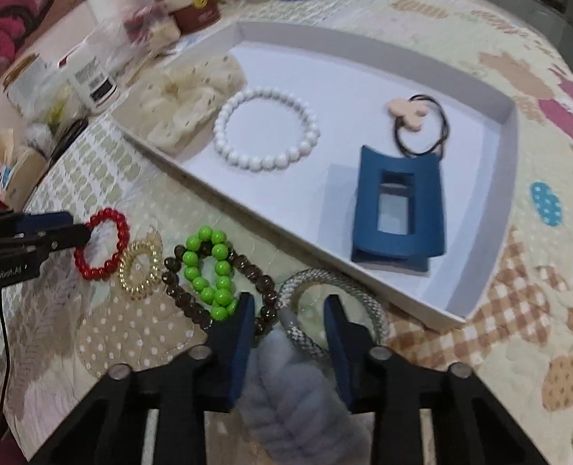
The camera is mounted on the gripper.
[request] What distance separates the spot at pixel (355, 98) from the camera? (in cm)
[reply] Roughly 21 centimetres
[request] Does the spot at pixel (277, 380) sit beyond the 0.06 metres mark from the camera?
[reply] Yep
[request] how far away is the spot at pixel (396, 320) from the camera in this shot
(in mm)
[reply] Roughly 135 millimetres
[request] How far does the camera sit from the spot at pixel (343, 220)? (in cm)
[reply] Roughly 16 centimetres
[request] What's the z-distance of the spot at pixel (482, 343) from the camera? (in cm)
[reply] Roughly 12 centimetres
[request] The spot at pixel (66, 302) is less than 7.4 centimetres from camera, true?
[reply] Nope
